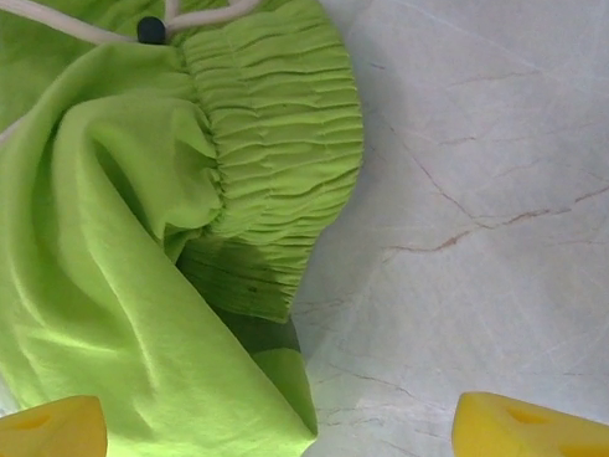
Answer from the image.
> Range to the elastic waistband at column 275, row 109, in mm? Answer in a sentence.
The elastic waistband at column 275, row 109 is at a depth of 136 millimetres.
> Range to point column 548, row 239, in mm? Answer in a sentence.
Point column 548, row 239 is at a depth of 143 millimetres.
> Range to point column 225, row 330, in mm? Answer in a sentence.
Point column 225, row 330 is at a depth of 133 millimetres.
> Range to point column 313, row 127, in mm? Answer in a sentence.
Point column 313, row 127 is at a depth of 138 millimetres.
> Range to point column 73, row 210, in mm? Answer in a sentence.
Point column 73, row 210 is at a depth of 117 millimetres.
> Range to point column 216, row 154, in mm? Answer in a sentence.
Point column 216, row 154 is at a depth of 134 millimetres.
